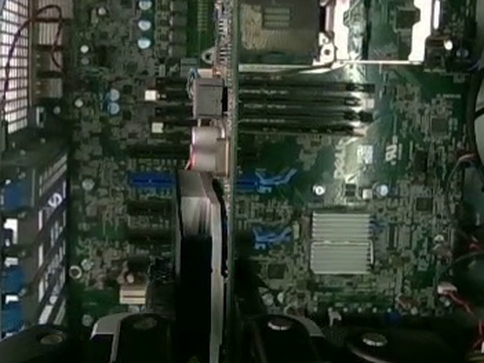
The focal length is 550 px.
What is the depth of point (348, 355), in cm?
9.8
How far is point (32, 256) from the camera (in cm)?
28.4
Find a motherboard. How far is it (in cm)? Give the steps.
Pixel: (353, 33)
Edges: (63, 111), (462, 105)
Size in pixels = √((462 − 63)² + (111 − 105)²) = 399 px
Actual size ≈ 28.5 cm
Distance from the camera = focal length × actual size / size in pixels = 550 × 28.5 / 399 = 39.3 cm
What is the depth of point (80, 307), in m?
0.40
